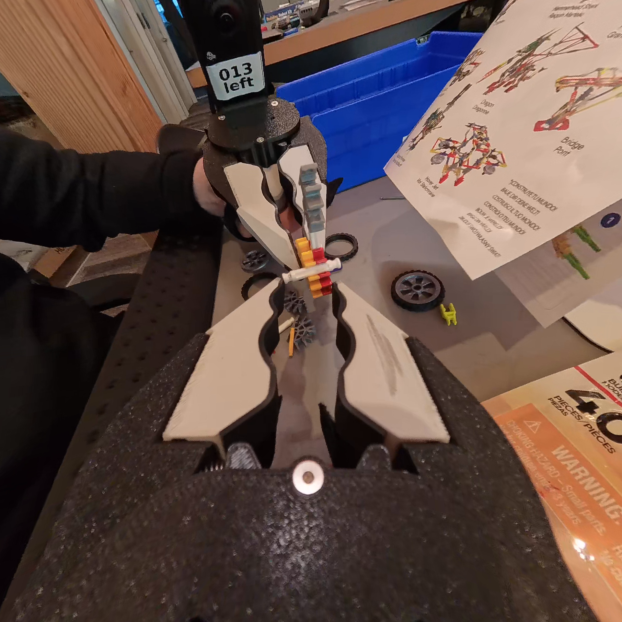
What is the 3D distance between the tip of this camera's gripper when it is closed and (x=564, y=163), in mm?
117

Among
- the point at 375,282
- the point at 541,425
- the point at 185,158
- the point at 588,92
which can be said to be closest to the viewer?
the point at 588,92

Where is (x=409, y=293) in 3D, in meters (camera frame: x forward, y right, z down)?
(0.238, 0.090, -0.016)

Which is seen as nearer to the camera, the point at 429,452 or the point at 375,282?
the point at 429,452

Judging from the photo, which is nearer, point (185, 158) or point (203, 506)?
point (203, 506)

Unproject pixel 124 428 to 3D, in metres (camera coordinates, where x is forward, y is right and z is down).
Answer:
(0.064, -0.046, 0.029)

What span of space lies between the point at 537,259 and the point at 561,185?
0.08 m

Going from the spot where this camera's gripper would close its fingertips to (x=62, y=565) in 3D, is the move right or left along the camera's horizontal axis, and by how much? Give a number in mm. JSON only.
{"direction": "left", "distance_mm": 42}

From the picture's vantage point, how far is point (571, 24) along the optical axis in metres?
0.12

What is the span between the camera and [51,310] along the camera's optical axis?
0.921ft

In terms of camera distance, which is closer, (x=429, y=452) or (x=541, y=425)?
(x=429, y=452)

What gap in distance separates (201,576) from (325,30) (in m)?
0.84

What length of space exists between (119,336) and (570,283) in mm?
355

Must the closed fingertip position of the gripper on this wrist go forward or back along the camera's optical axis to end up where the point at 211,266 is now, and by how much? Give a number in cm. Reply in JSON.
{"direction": "forward", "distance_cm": 16.5}

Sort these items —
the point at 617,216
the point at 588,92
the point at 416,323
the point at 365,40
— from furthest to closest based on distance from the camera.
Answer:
the point at 365,40, the point at 416,323, the point at 617,216, the point at 588,92

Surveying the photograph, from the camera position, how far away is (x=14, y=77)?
0.50m

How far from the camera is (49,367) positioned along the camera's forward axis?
23.6cm

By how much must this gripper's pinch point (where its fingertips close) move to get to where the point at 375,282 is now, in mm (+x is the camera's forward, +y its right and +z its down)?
(108, 64, -13)

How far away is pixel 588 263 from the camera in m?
0.14

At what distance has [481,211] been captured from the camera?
4.60 inches

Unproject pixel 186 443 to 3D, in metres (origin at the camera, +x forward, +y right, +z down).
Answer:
(0.061, -0.029, 0.031)

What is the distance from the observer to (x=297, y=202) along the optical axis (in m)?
0.18

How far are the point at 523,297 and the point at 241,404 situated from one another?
183mm

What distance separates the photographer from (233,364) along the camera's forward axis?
0.08 metres

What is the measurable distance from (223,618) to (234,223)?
0.793 feet

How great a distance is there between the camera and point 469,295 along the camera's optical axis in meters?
0.23

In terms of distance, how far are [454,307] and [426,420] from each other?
0.610 feet
